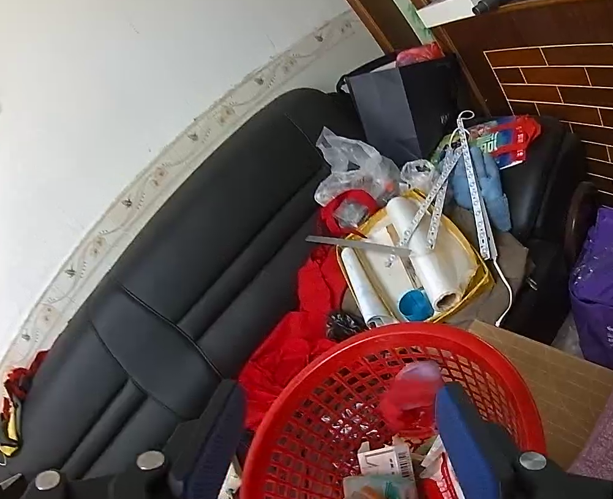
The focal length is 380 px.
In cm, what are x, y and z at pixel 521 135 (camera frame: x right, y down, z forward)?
(47.4, -26.9, 72.1)

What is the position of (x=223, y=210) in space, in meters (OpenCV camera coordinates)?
(-0.225, -0.107, 0.998)

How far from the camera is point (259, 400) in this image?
2.687 ft

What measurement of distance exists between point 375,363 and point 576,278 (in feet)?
2.303

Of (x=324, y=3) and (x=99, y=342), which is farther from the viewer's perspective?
(x=324, y=3)

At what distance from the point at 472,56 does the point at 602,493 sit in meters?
1.061

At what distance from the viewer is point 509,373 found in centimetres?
17.4

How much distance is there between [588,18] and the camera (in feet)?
1.544

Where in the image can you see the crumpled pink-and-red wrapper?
[410,396]

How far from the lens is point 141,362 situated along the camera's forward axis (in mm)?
910

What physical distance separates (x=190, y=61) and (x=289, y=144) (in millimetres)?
477

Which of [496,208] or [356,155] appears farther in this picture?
[356,155]

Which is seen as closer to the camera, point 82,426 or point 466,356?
point 466,356

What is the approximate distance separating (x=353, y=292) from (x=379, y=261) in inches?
3.49

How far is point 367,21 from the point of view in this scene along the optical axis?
106.2 centimetres

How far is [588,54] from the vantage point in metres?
0.535

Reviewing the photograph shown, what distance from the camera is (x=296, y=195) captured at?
104.5 cm

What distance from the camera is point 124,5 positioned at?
0.959m
